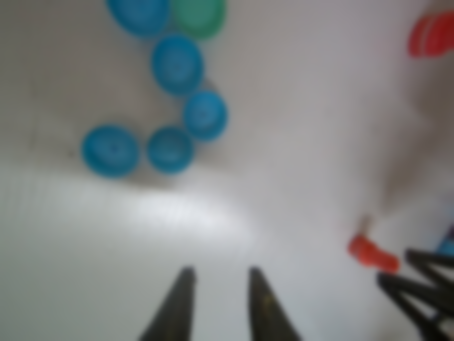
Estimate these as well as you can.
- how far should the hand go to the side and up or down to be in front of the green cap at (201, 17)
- 1.0 cm left; 10.8 cm up
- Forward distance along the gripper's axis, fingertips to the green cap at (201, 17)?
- 5.2 cm
